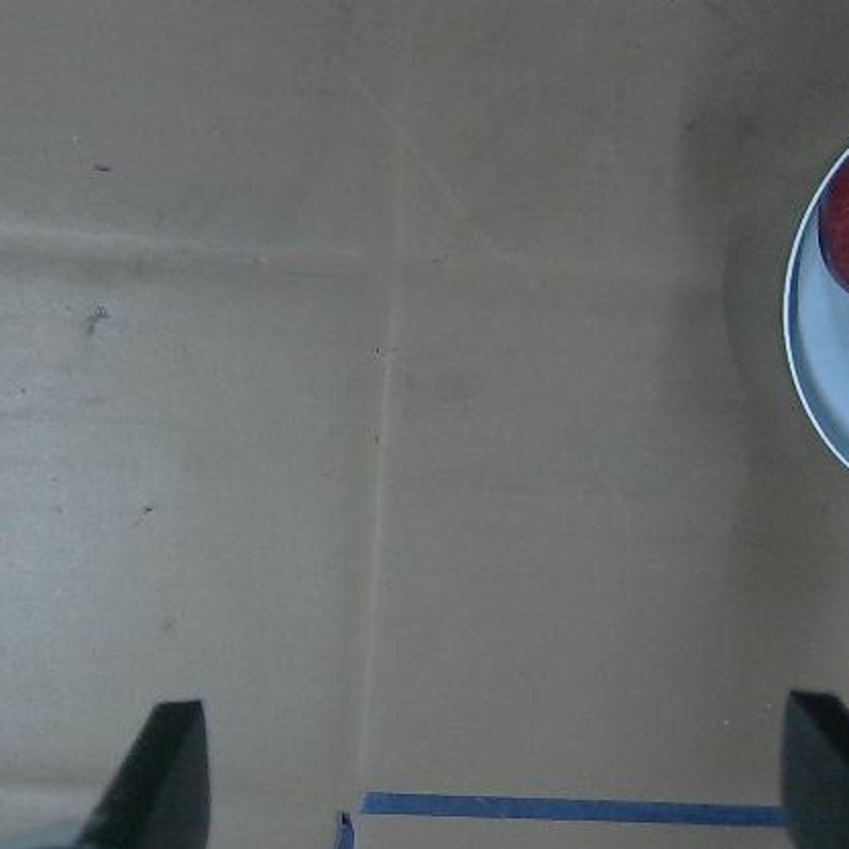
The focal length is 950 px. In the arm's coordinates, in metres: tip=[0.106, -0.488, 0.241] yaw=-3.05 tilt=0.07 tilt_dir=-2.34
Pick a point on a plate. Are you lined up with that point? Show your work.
Plate: at (837, 338)
Spot straight below the gripper: (420, 485)
Offset right in the image ≈ 0.177 m
Offset up in the image ≈ 0.058 m
Image right, in the arm's axes = (cos(yaw), sin(yaw)) = (cos(-3.05), sin(-3.05)) = (-0.996, -0.091)
Image up, in the arm's axes = (-sin(yaw), cos(yaw)) = (0.091, -0.996)
Move = offset right × image right + offset up × image up = 0.177 × (-0.996, -0.091) + 0.058 × (0.091, -0.996) = (-0.171, -0.074) m
Goal = tip + move = (0.106, -0.488) + (-0.171, -0.074) = (-0.065, -0.562) m
Distance to move = √((-0.171)² + (-0.074)²) = 0.186 m
Lined up (within 0.02 m)? 0.186 ≥ 0.02, so no
